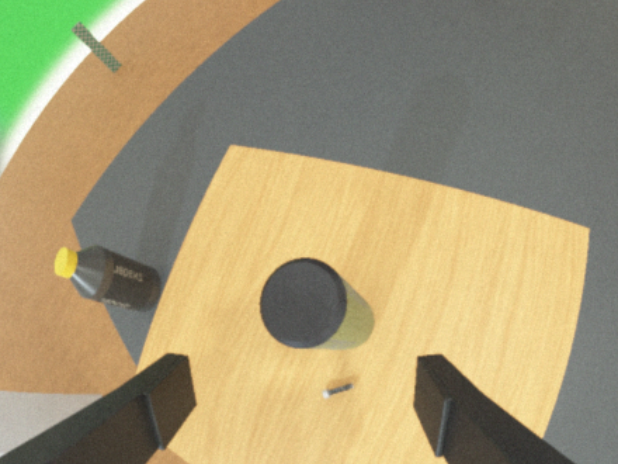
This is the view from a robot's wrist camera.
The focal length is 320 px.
Checking: how far is the point at (266, 107) from my camera right now?
43.2 cm
dist the bottle at pixel (110, 277) to the can at pixel (313, 308)?
25.7 cm
which of the can at pixel (313, 308) and the bolt at pixel (333, 391) does the camera see from farther away
The bolt
Which is nearer to the camera, would you say: the bottle at pixel (110, 277) or the point at (552, 10)?
The bottle at pixel (110, 277)
Range to the point at (613, 333)?
20.1 cm
Say which is nearer to the lens: the point at (152, 336) or the point at (497, 276).
The point at (497, 276)
